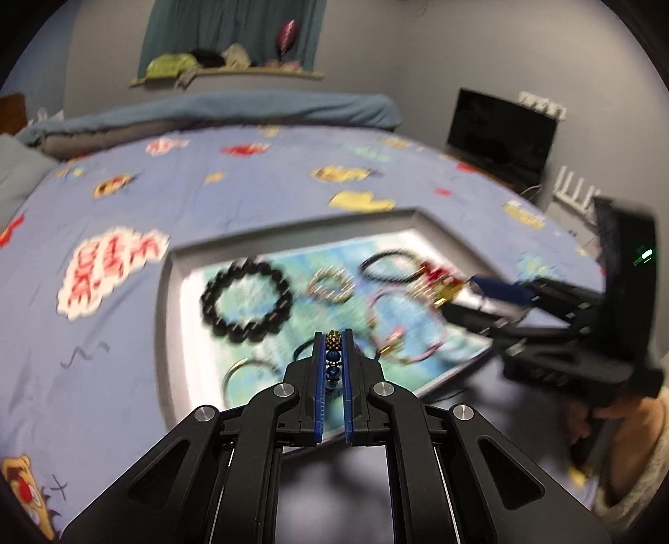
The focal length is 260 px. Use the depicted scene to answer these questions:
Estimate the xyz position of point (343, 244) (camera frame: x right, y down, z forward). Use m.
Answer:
(0.010, -0.036, 0.288)

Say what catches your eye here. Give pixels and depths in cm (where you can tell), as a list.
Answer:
- dark blue beaded bracelet (333, 356)
- dark monitor (502, 134): 110.6 cm

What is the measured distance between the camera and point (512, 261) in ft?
1.051

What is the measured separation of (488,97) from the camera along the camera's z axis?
3.537ft

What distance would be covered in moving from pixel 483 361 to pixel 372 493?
13.9cm

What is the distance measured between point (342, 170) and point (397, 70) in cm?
220.7

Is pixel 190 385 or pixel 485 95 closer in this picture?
pixel 190 385

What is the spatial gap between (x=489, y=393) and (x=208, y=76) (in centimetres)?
232.5

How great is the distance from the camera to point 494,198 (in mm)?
558

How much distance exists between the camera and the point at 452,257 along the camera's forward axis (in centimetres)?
28.1

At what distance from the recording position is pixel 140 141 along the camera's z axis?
0.611 metres

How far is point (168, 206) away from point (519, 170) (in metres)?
1.589

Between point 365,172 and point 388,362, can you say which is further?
point 365,172

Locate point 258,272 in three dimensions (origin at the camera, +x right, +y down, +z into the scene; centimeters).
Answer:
(-7.1, -0.4, 23.4)

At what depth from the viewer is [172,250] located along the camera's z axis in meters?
0.203

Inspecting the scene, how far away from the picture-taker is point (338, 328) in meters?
0.202

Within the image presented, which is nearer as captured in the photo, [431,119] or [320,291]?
[320,291]

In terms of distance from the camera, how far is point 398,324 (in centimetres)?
21.2
